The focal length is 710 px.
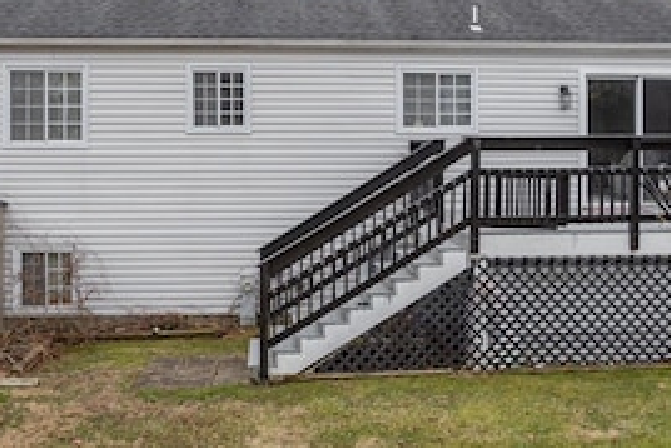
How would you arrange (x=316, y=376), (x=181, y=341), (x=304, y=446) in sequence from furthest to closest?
(x=181, y=341)
(x=316, y=376)
(x=304, y=446)

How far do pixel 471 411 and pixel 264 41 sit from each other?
5843mm

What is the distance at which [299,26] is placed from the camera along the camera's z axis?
1020 cm

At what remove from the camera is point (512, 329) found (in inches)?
310

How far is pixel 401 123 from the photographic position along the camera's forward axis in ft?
34.0

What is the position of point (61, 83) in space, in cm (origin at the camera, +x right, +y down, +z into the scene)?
(-397, -204, 988)

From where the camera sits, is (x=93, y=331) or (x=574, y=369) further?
(x=93, y=331)

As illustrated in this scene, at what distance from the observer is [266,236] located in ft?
33.9

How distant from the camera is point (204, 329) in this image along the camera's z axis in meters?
10.1

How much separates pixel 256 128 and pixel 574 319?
4.93 m

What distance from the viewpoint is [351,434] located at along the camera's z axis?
6036 millimetres

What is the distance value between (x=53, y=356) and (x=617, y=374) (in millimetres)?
6475

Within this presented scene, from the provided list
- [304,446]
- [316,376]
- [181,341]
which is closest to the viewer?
[304,446]

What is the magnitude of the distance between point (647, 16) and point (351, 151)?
16.8ft

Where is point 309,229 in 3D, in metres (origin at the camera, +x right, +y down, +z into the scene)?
(-0.37, 0.03, 9.57)

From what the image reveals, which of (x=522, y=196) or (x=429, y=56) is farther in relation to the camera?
(x=429, y=56)

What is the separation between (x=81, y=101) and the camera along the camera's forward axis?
9903 millimetres

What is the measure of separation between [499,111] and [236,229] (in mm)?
4204

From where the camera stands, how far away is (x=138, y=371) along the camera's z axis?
8.07m

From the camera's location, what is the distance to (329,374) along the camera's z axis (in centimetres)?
764

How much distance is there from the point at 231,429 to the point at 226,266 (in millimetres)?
4371

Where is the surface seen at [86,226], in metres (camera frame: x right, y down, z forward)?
(-3.59, 0.01, 10.07)

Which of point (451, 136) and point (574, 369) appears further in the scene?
point (451, 136)
